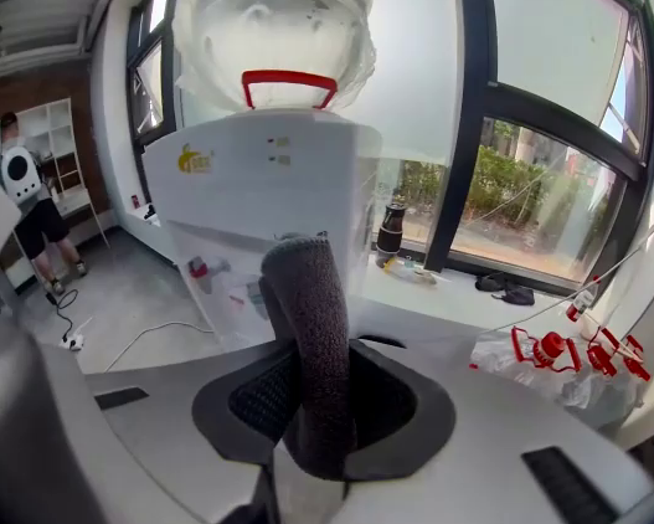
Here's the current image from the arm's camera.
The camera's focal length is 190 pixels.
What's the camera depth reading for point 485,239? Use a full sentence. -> Seen from the camera, point 485,239 lies at a depth of 714 mm.
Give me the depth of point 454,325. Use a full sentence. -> The depth at point 454,325 is 525 mm.
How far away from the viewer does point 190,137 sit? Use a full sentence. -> The estimated depth of point 190,137 from the camera is 132 mm.
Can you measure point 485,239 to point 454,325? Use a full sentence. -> The distance separating point 485,239 and point 454,325 is roughly 486 mm.
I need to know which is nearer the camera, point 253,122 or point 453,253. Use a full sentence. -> Weighing point 253,122 against point 453,253 for camera distance, the nearer is point 253,122.
